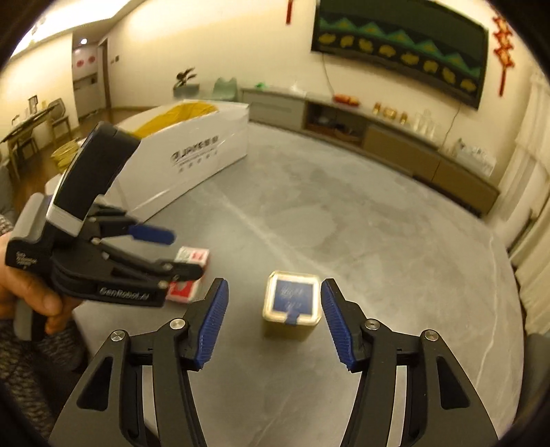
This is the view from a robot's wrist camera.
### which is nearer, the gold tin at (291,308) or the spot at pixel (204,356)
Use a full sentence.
The nearer to the camera, of the gold tin at (291,308) and the spot at pixel (204,356), is the spot at pixel (204,356).

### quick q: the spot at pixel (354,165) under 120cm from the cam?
yes

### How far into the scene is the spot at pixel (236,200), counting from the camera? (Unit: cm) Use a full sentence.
Measured from the camera, the spot at pixel (236,200) is 33.8cm away.

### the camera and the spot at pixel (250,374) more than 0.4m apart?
no

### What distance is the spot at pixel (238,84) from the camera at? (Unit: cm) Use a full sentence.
The camera is separated from the spot at pixel (238,84) by 183.0cm.

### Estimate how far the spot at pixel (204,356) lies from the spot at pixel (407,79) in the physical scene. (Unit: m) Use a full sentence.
The distance from the spot at pixel (407,79) to the spot at pixel (204,356) is 1.893m.

